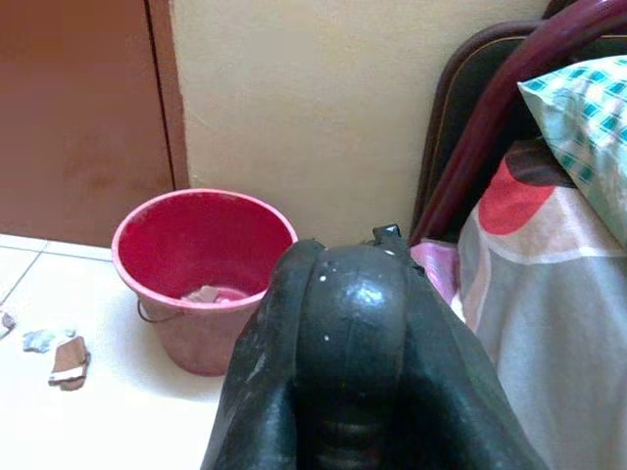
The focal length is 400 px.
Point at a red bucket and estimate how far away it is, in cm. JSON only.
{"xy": [204, 273], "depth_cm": 85.5}
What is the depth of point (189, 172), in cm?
78.8
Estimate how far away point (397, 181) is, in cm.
75.1
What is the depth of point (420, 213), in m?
0.73
